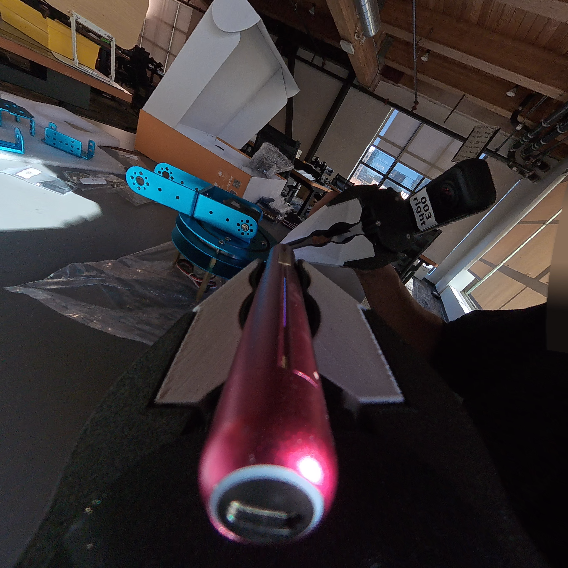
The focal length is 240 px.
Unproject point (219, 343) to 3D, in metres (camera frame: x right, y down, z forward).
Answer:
(-0.021, 0.020, 0.079)

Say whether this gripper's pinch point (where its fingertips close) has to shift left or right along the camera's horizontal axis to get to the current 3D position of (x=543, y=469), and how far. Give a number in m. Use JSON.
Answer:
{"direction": "right", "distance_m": 0.212}

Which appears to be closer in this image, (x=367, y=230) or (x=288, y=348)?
(x=288, y=348)

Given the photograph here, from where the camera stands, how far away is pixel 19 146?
30.8 centimetres

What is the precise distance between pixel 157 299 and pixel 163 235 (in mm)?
136

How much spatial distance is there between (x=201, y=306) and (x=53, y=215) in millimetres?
280

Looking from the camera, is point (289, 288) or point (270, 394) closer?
point (270, 394)

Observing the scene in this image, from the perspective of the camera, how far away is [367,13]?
3250mm

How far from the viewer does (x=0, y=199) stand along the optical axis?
23.7cm

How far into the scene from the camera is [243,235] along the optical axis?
24.7 cm

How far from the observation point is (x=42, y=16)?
3.084 ft

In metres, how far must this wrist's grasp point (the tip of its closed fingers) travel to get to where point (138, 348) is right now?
0.135

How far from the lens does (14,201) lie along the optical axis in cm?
24.4

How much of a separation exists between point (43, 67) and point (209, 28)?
97.2cm

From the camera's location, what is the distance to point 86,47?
1.051 m

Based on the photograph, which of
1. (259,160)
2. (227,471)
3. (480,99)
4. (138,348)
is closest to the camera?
(227,471)

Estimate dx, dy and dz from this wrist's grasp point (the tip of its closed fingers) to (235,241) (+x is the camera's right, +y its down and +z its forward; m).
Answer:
(-0.050, -0.029, 0.093)

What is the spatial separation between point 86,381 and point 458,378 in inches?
15.39

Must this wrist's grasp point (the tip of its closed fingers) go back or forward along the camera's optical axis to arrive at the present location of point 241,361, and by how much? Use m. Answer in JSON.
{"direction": "back", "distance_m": 0.094}

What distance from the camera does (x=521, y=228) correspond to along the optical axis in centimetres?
387.6

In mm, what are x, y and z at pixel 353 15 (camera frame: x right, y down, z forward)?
(1053, -4059, 3603)

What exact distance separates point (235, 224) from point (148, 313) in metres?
0.117

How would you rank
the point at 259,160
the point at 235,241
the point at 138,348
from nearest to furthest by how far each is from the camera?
the point at 138,348 < the point at 235,241 < the point at 259,160

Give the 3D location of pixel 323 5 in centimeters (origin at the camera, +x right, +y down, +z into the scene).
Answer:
(71.5, -504.0, 431.2)

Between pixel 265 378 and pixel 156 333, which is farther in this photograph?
pixel 156 333

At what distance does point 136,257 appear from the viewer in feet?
0.869

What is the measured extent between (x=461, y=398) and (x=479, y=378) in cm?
3.6
